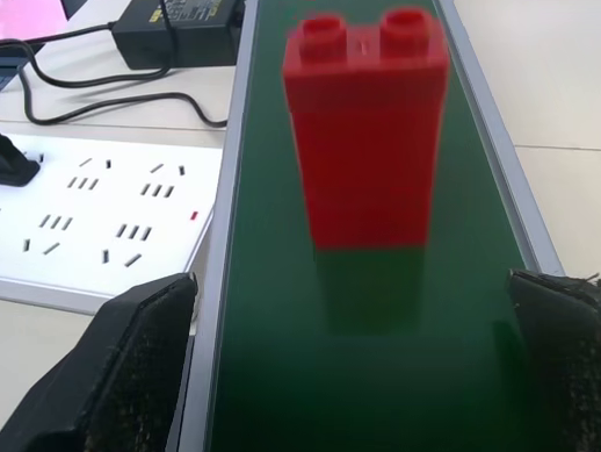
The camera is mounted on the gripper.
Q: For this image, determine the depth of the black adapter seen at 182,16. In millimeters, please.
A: Depth: 339 millimeters.
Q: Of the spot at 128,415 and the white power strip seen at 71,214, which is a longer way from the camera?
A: The white power strip seen at 71,214 is deeper.
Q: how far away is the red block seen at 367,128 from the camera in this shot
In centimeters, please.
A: Depth: 9.9 centimeters.
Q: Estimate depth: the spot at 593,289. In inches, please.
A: The spot at 593,289 sits about 2.9 inches away.
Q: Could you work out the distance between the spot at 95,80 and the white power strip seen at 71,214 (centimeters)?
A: About 16.7 centimeters apart.
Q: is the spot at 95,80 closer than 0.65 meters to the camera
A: Yes
